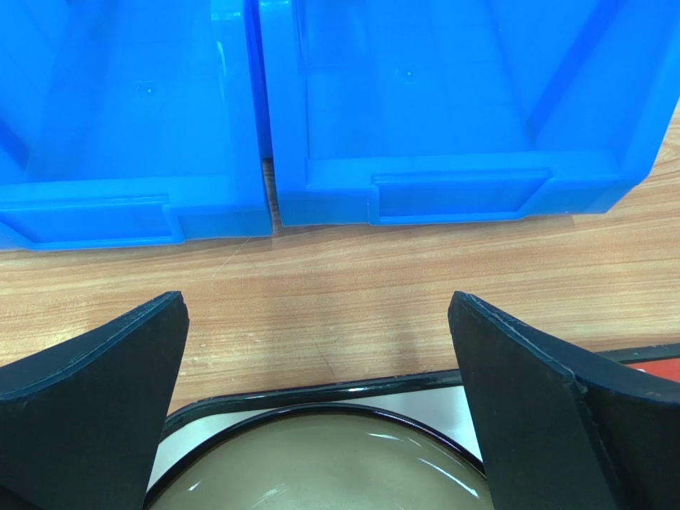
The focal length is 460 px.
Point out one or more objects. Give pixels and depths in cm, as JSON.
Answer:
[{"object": "bowl", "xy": [329, 468], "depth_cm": 14.1}]

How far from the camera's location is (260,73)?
0.164 metres

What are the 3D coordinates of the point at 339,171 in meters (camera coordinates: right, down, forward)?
(0.000, -0.034, 0.185)

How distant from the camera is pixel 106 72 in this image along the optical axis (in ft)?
0.903

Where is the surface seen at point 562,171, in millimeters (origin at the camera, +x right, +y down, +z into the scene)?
(91, -34, 191)

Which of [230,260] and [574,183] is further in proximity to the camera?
[230,260]

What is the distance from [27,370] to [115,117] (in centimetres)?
21.8

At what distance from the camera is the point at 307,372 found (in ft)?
0.676

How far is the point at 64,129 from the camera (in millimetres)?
256

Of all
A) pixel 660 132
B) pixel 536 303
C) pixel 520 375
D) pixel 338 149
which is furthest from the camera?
pixel 338 149

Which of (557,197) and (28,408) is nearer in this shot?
(28,408)

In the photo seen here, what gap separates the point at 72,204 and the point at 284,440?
0.422 feet

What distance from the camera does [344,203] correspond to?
0.196 meters

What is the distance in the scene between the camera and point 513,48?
10.98 inches

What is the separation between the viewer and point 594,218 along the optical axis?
0.245 meters

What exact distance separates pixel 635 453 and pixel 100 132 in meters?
0.281

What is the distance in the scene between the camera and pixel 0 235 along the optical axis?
0.194m

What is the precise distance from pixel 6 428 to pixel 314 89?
24.7 centimetres
